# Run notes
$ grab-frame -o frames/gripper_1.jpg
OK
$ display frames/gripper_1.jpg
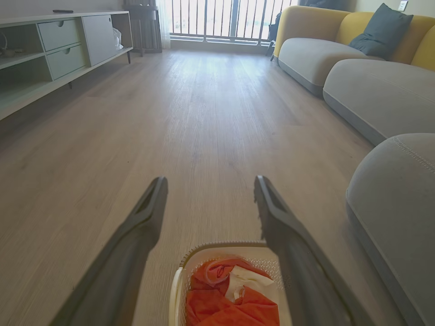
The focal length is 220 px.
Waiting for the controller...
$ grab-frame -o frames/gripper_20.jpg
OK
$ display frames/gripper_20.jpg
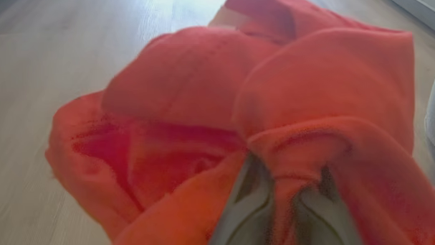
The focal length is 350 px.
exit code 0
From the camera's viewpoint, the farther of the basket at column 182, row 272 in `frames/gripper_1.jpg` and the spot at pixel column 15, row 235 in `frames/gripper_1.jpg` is the spot at pixel column 15, row 235 in `frames/gripper_1.jpg`.
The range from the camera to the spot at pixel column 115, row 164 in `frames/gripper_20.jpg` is 12.5 cm.
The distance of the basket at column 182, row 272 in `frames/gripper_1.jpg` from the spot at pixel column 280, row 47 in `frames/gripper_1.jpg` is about 278.3 cm.
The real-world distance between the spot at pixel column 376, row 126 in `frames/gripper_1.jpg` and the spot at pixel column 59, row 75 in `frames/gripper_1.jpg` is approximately 174.5 cm.
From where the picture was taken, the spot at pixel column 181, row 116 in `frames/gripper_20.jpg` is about 10.9 cm away.
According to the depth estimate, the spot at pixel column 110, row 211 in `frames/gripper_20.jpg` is 12.3 cm from the camera.
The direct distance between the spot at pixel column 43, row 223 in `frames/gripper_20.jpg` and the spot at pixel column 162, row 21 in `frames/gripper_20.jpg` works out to 101.5 cm.
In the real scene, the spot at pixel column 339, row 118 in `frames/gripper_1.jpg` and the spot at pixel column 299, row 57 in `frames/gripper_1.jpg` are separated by 85.3 cm, point to point.
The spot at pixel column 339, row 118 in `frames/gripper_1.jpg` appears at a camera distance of 150.6 cm.
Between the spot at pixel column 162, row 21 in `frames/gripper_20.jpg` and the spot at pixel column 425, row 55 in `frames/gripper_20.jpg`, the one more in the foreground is the spot at pixel column 425, row 55 in `frames/gripper_20.jpg`.
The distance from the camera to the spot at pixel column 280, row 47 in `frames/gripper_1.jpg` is 258.0 cm.
